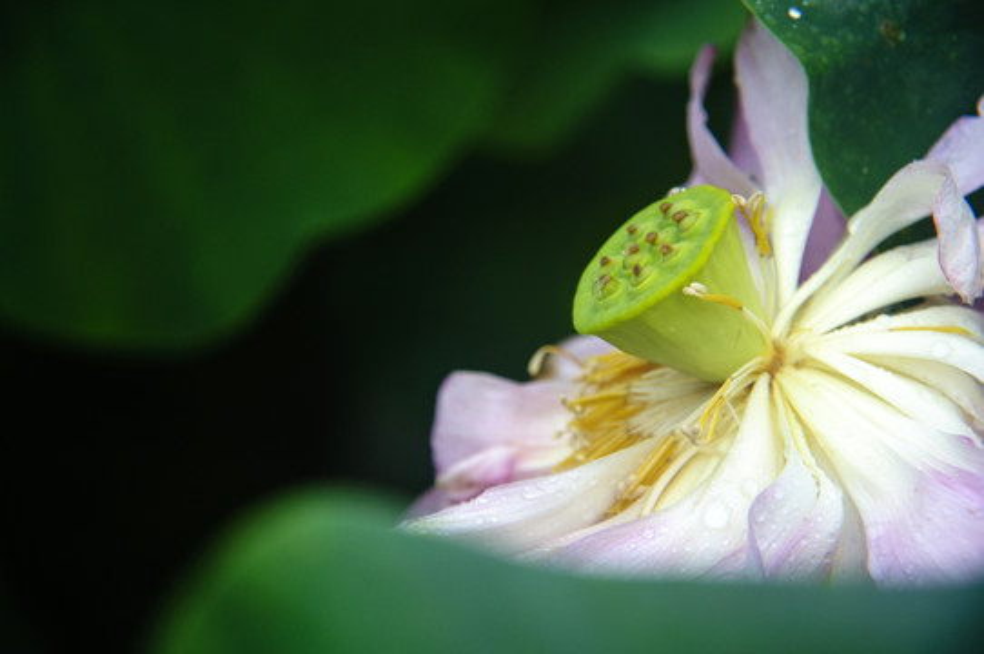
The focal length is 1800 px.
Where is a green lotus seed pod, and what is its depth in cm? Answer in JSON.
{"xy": [659, 280], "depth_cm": 32.2}
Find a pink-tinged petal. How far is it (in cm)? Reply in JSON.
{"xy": [779, 144], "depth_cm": 35.3}
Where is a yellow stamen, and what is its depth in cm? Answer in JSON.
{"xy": [756, 218], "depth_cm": 34.5}
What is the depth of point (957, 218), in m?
0.305
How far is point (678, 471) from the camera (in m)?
0.331
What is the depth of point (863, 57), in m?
0.342
